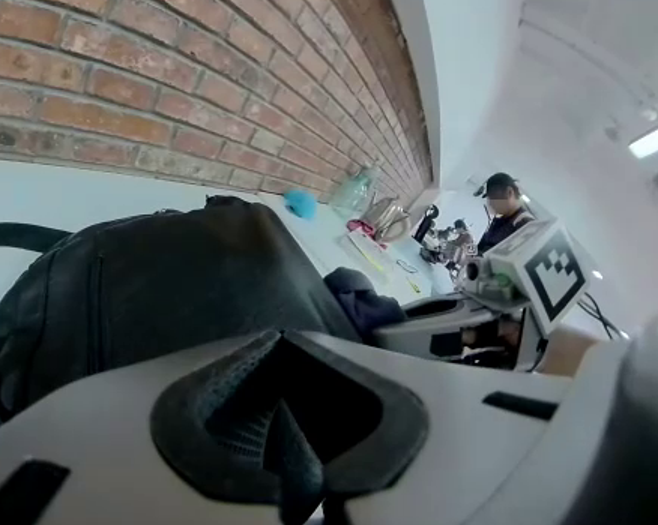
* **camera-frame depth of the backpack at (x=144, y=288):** 13.5 cm.
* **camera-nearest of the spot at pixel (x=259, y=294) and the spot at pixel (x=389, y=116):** The spot at pixel (x=259, y=294).
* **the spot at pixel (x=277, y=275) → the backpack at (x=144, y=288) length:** 10.5 cm.
